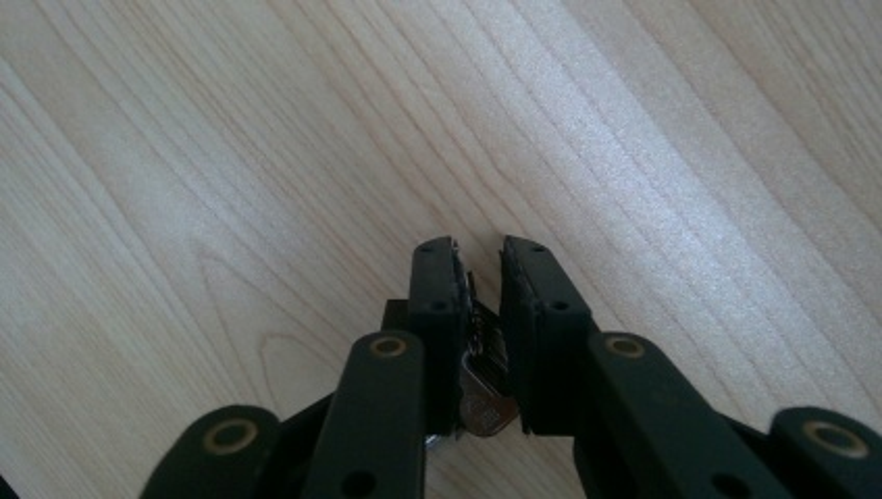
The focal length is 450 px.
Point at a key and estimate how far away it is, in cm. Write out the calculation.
Position in the image: (487, 406)
Endpoints: (488, 308), (488, 435)
Span in the image = 435 − 308 = 127 px
Physical span ≈ 2.6 cm
Depth = focal length × physical span ÷ span in the image = 450 × 2.6 ÷ 127 = 9.2 cm
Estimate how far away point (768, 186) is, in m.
0.103
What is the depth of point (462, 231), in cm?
11.3
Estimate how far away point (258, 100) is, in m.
0.115
